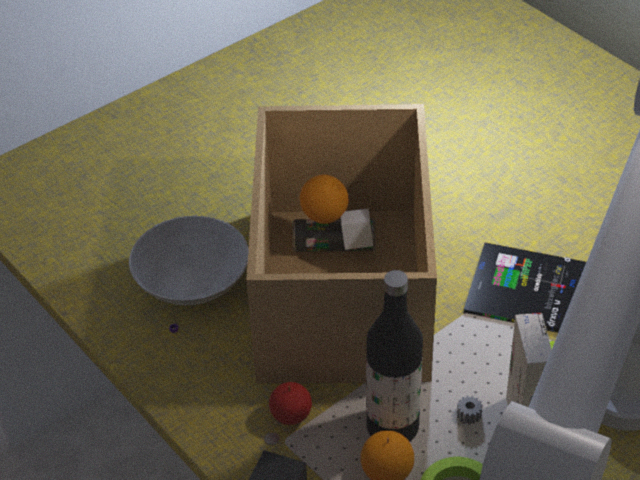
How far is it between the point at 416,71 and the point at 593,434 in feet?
4.17

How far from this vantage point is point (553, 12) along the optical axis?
262.0 centimetres

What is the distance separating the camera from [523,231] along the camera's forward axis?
2.20 meters

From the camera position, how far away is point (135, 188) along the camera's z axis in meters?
2.30

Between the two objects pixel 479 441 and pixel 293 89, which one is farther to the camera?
pixel 293 89

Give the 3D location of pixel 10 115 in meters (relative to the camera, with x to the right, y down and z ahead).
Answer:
(-0.542, -0.218, 2.340)

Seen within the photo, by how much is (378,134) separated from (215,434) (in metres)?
0.55

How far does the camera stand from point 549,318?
2.05 m

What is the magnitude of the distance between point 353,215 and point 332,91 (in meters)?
0.45

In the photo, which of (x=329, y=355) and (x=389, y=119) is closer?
(x=329, y=355)

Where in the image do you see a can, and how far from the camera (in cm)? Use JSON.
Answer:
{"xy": [323, 236], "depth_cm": 213.5}

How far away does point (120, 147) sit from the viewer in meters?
2.38

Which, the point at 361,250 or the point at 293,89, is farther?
the point at 293,89

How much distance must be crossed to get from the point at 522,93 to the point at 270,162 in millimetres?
562

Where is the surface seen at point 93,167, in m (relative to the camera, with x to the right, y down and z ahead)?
(-0.397, -0.127, 2.344)

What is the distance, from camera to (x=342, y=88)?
2488mm

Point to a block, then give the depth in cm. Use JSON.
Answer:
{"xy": [356, 229], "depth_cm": 207.9}

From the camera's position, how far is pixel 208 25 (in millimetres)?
2530

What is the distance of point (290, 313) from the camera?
1.87 m
